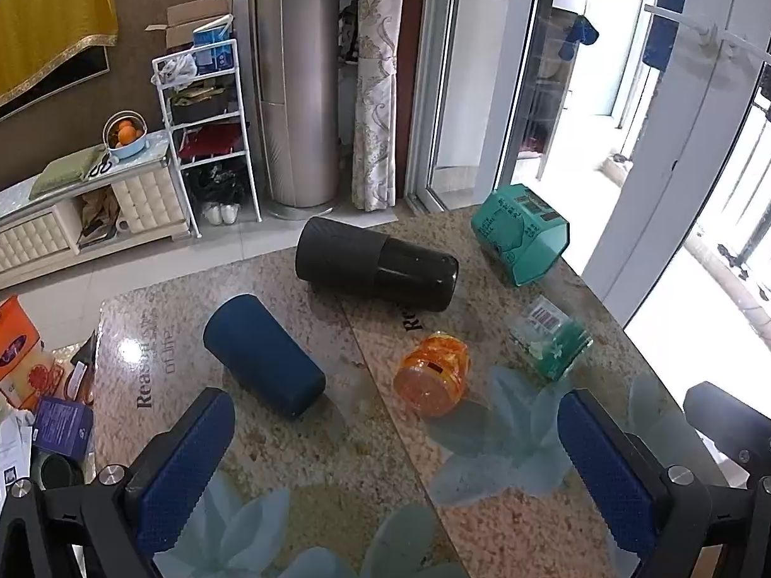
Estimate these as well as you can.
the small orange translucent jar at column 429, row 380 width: 3.0 in.
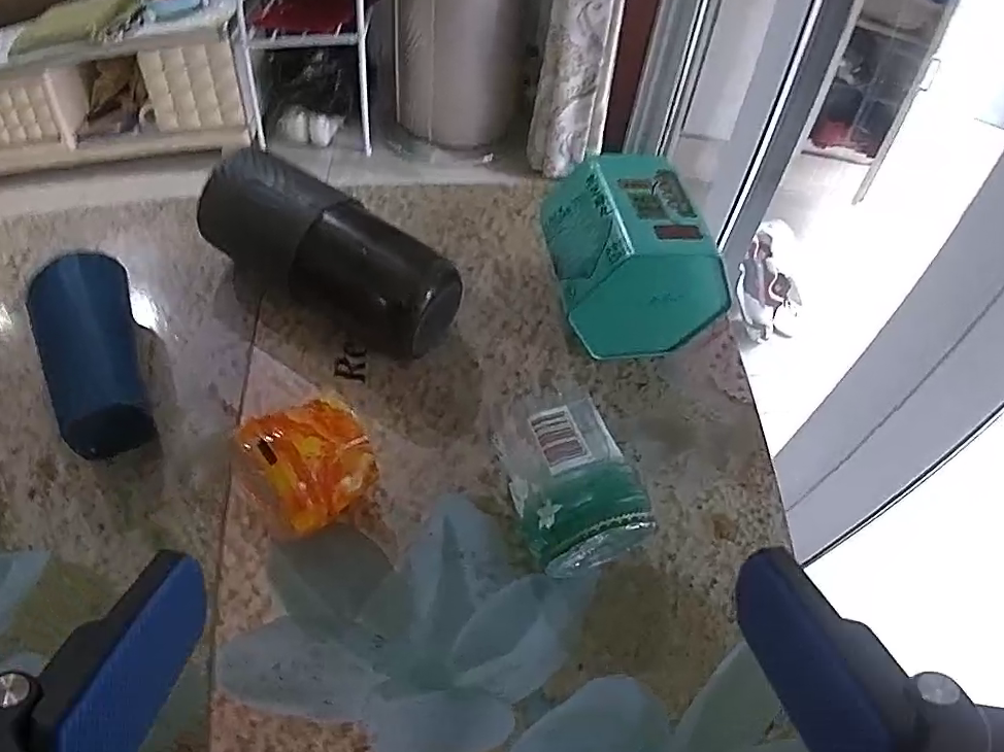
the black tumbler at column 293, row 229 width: 2.6 in.
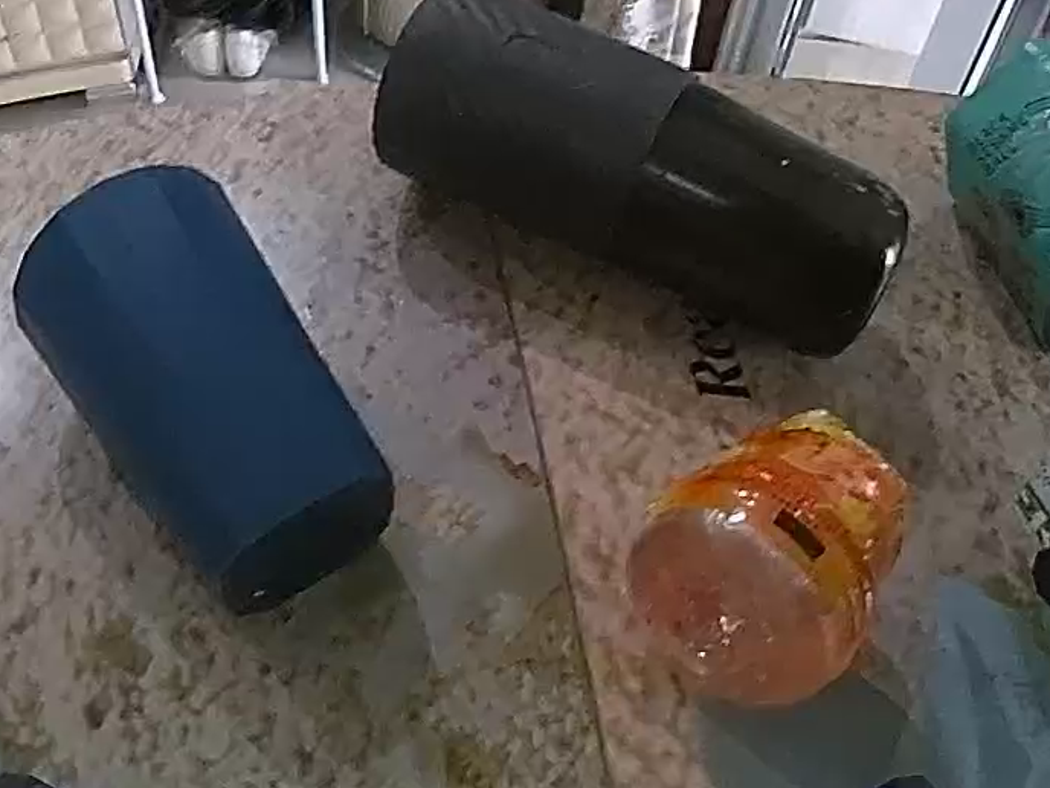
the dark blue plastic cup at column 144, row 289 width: 2.4 in.
